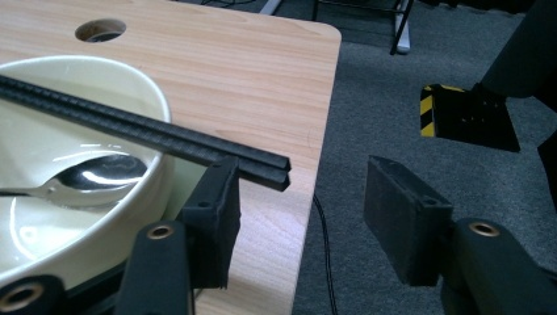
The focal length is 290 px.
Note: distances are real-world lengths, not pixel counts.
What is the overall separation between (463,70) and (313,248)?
121.8 centimetres

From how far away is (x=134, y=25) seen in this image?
1.017 feet

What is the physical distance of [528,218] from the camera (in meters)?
0.912

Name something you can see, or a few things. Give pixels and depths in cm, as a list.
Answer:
- spoon (84, 180): 14.9 cm
- chopsticks (143, 134): 12.0 cm
- bowl (141, 92): 14.8 cm

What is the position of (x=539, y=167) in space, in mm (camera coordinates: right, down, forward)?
(961, 33, 1039)

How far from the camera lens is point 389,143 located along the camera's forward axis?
3.555ft

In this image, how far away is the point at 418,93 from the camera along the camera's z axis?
1.272 metres

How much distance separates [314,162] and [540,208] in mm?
1129

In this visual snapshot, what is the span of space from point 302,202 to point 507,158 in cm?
122.2

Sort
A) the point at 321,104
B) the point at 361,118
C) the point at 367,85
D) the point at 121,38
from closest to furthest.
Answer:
the point at 321,104 → the point at 121,38 → the point at 361,118 → the point at 367,85

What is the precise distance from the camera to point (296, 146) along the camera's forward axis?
0.702 feet

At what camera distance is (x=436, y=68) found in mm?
1396

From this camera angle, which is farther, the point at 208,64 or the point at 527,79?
the point at 527,79

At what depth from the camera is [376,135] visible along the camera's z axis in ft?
3.626

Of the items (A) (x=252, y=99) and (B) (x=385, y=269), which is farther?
(B) (x=385, y=269)

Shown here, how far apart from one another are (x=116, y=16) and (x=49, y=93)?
23.5 cm

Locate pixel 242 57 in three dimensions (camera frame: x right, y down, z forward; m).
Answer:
(-0.035, -0.100, 0.282)

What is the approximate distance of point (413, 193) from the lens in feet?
0.242
